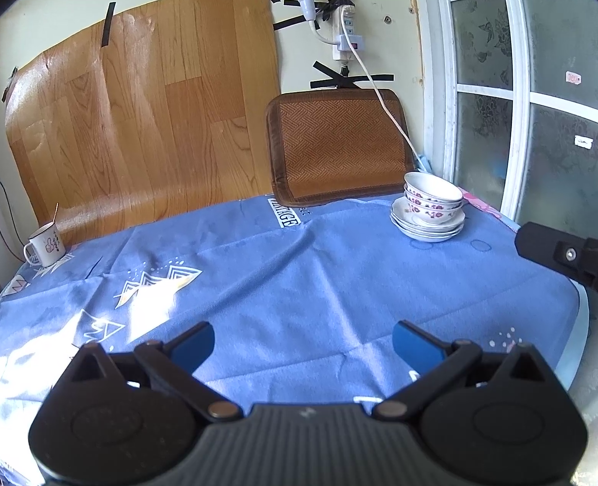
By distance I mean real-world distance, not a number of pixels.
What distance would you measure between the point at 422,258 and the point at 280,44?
1.865 ft

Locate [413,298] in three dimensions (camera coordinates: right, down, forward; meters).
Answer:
(0.130, 0.062, 0.301)

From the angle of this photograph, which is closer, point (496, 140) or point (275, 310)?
point (275, 310)

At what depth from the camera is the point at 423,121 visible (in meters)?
0.723

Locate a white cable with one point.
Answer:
(384, 107)

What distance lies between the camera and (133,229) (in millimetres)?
593

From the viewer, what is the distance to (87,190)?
23.21 inches

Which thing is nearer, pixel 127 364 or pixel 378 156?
pixel 127 364

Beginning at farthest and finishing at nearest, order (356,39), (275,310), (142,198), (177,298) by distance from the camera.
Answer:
(142,198) → (356,39) → (177,298) → (275,310)

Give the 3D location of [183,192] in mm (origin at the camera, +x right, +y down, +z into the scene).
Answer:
(-285, -127, 660)

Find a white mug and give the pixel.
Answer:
(46,243)

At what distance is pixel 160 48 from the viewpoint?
1.582ft

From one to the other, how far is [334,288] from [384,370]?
11.9cm

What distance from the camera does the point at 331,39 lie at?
56.4cm

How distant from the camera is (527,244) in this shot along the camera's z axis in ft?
0.352

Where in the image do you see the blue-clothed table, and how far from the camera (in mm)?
(300, 270), 361 mm

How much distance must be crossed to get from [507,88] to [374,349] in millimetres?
631

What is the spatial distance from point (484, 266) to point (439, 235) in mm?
78

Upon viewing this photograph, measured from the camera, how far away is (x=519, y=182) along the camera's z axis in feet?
1.496

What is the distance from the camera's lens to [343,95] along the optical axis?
62.5 centimetres

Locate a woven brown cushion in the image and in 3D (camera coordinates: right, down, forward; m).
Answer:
(335, 148), at (0.087, -0.232, 0.668)
